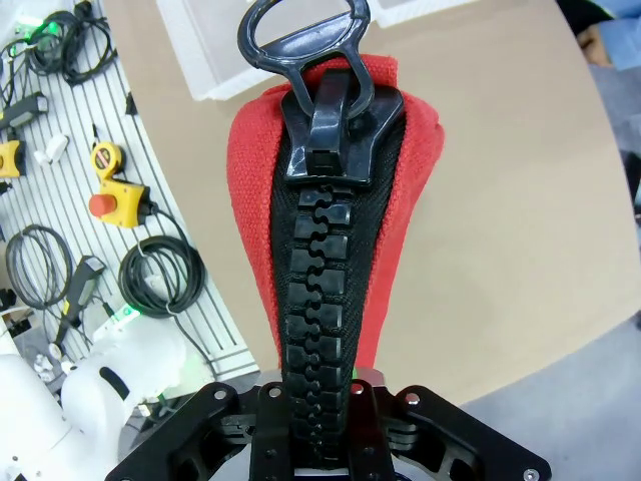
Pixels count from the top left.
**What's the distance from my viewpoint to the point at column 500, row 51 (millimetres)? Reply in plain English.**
Seen from the camera, the point at column 500, row 51 lies at a depth of 372 millimetres.

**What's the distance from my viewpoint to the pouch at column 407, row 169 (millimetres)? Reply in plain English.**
Seen from the camera, the pouch at column 407, row 169 lies at a depth of 87 millimetres.

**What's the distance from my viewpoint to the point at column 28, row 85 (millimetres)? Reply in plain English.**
Seen from the camera, the point at column 28, row 85 lies at a depth of 566 millimetres.

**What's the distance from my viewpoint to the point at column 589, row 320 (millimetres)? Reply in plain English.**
Seen from the camera, the point at column 589, row 320 lies at a depth of 429 millimetres.

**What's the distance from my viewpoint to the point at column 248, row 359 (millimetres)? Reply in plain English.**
Seen from the camera, the point at column 248, row 359 lies at a depth of 642 millimetres.

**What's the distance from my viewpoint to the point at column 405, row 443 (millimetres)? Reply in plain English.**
Seen from the camera, the point at column 405, row 443 lies at a depth of 96 millimetres.

